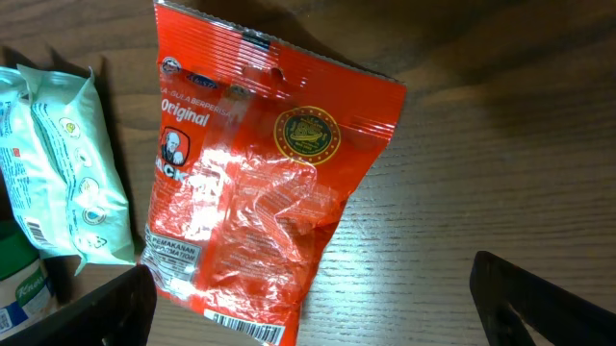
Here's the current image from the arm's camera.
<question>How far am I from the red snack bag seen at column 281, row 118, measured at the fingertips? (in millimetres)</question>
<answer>72 mm</answer>
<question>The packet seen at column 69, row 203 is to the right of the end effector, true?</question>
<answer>no</answer>
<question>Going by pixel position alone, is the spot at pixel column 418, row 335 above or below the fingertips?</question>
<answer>below</answer>
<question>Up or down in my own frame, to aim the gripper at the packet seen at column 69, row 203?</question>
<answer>down</answer>
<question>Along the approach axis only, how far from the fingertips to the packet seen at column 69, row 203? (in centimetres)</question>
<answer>9.1 cm</answer>
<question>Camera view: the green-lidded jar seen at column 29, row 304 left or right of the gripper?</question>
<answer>left</answer>
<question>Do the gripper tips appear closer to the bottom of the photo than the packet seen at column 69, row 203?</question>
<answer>yes</answer>
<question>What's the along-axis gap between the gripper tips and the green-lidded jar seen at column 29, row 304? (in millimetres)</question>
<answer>83 mm</answer>
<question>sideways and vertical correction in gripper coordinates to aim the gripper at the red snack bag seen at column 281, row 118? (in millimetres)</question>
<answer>11 mm left; 36 mm up</answer>
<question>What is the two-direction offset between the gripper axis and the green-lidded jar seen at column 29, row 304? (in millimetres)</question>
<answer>190 mm left; 101 mm down</answer>
